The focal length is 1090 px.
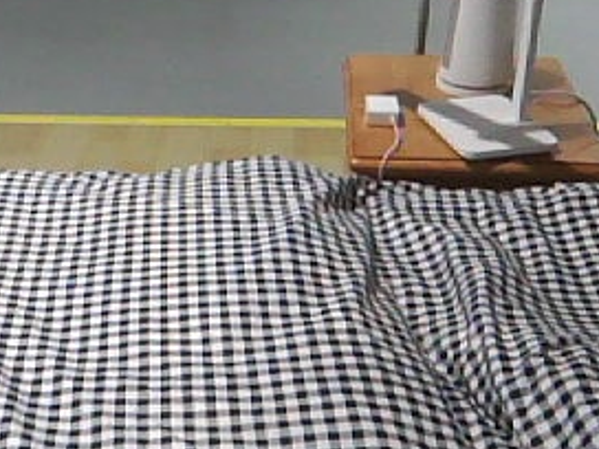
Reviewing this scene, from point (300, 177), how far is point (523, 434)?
1.731ft

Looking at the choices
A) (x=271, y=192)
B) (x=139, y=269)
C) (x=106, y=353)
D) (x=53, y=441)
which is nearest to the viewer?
(x=53, y=441)

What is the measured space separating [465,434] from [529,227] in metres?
0.455

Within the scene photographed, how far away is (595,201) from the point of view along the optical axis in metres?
1.477

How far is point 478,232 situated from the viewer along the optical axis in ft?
4.569

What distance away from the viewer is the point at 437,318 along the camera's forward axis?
119.1cm

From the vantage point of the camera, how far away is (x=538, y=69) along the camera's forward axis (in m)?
2.036

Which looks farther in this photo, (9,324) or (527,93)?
(527,93)

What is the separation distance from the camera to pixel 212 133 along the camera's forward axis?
3075mm

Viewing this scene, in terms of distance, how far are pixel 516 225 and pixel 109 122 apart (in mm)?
1917

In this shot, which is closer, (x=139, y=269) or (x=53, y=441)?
(x=53, y=441)

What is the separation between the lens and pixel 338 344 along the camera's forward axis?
1067 millimetres

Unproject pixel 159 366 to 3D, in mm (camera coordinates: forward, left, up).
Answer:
(1037, 135, -138)

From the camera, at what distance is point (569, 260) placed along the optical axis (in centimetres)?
134.3

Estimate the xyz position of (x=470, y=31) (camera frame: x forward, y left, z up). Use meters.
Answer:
(1.902, -0.288, 0.326)

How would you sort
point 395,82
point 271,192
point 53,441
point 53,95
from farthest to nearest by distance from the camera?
1. point 53,95
2. point 395,82
3. point 271,192
4. point 53,441

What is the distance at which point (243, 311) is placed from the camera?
112.1cm

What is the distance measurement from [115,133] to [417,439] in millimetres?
2233

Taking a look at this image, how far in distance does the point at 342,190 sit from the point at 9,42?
259.5 centimetres

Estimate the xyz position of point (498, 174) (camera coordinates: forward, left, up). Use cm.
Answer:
(168.7, -30.1, 7.3)

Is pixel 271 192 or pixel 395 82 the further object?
pixel 395 82

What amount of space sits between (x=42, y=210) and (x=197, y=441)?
52.4 centimetres

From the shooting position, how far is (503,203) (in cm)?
148.5
